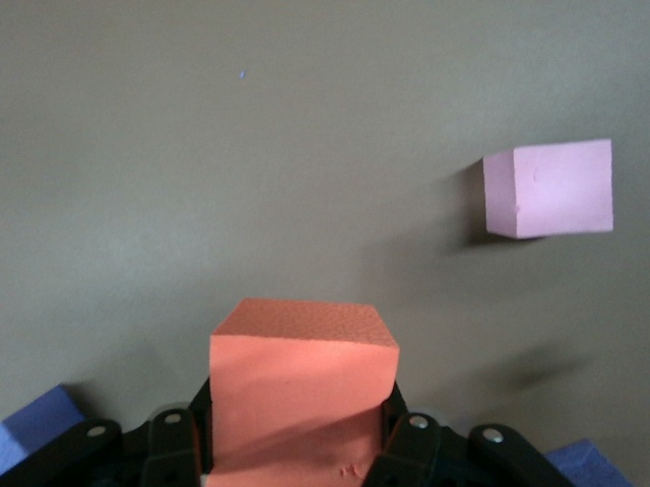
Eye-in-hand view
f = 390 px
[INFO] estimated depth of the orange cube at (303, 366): 4.8 in
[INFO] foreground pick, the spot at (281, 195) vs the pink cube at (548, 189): The pink cube at (548, 189)
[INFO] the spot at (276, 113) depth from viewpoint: 12.4 in
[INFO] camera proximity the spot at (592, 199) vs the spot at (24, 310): The spot at (592, 199)
